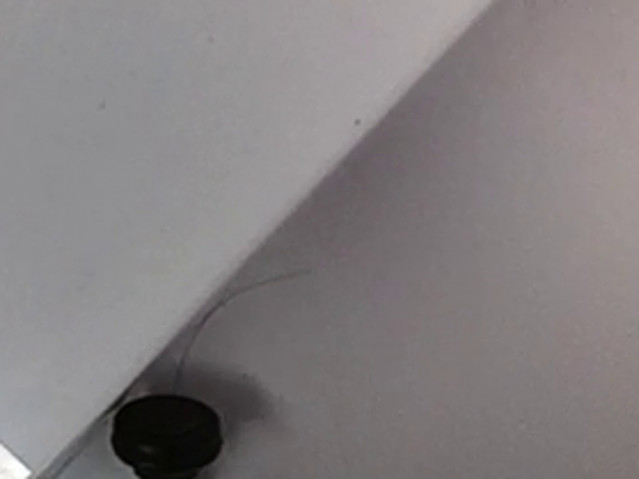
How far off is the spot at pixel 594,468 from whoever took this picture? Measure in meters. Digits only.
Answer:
0.112
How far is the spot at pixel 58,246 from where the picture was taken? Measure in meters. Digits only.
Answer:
0.113
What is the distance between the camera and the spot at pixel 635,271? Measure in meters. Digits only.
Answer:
0.111
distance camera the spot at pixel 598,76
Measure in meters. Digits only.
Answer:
0.109
